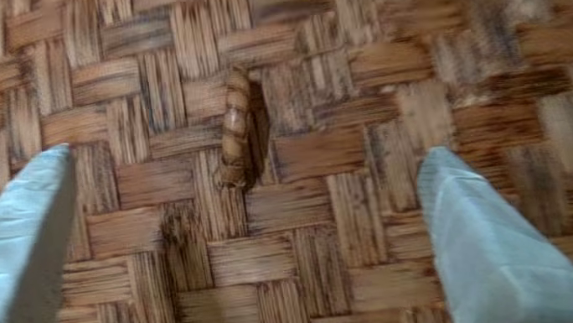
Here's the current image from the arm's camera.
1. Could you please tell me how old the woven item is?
Sorry, the photo can't show its age.
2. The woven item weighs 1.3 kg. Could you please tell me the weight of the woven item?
It weighs 1.3 kg.
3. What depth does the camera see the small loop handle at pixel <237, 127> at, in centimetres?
approximately 15.8 cm
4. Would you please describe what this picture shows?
The picture shows two pale gripper fingers, open above a brown woven surface with a small, ridged, light-brown piece on it.
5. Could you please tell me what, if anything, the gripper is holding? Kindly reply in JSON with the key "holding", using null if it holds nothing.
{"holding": null}
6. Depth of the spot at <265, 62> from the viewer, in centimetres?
approximately 17.0 cm
